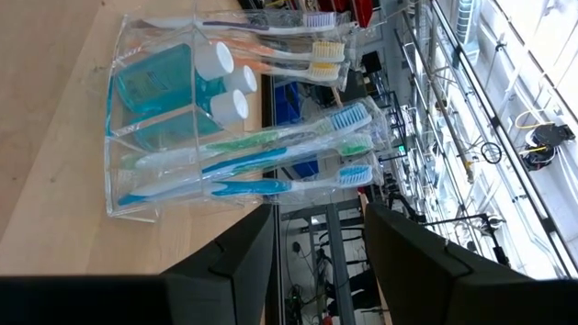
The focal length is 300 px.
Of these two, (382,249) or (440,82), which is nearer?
(382,249)

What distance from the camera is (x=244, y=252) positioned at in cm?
6.7

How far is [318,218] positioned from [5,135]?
2922 mm

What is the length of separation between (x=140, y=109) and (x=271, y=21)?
0.466 ft

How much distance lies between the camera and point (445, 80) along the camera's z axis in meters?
4.48

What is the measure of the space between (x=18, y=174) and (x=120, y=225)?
69 mm

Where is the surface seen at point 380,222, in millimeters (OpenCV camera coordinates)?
(28, 18, 89)

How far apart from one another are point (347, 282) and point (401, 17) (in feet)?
13.99

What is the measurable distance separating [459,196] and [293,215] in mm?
2765

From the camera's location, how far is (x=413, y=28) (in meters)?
4.70

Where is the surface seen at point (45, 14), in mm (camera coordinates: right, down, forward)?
(-159, -97, 193)

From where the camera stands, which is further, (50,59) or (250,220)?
(50,59)

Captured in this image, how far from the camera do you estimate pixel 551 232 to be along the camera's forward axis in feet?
10.30

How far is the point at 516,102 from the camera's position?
3649 mm

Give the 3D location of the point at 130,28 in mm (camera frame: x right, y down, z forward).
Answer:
(-140, -118, 261)

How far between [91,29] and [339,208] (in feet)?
9.01

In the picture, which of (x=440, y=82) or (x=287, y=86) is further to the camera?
(x=440, y=82)

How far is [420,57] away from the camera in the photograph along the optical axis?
463.6 centimetres

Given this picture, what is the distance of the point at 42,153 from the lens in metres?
0.17

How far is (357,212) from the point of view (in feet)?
9.72

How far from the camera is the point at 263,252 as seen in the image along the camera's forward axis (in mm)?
82

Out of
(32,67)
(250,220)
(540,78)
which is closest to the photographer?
(250,220)

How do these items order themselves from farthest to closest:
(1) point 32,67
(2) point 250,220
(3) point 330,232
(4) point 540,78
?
(4) point 540,78
(3) point 330,232
(1) point 32,67
(2) point 250,220
